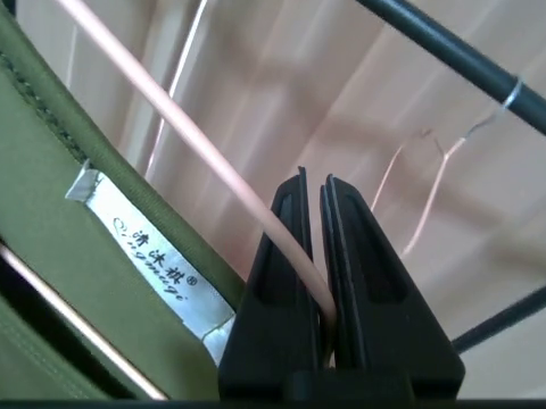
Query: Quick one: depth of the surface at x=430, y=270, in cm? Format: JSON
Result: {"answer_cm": 73.2}
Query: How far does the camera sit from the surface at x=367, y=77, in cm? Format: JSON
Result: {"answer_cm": 54.9}
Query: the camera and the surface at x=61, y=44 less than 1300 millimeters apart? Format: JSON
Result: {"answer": true}
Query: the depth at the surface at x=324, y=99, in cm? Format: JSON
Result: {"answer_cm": 59.5}
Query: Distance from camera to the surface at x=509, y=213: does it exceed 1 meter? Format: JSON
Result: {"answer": false}
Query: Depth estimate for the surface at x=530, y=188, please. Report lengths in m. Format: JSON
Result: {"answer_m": 0.571}
